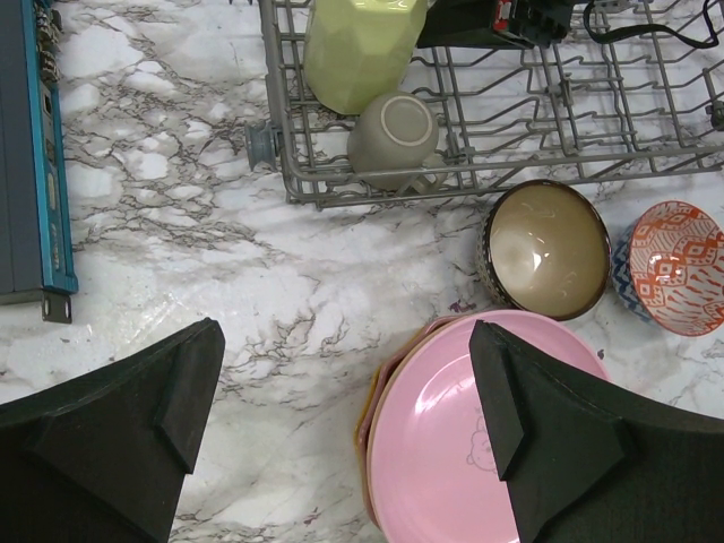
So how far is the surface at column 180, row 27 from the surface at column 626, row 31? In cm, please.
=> 42.9 cm
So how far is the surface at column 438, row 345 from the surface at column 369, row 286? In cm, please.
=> 8.8 cm
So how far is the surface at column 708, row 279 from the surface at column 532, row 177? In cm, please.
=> 18.7 cm
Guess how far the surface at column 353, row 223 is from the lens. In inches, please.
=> 14.5 in
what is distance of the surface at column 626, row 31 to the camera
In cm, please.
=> 44.7 cm
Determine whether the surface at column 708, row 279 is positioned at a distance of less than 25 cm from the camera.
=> No
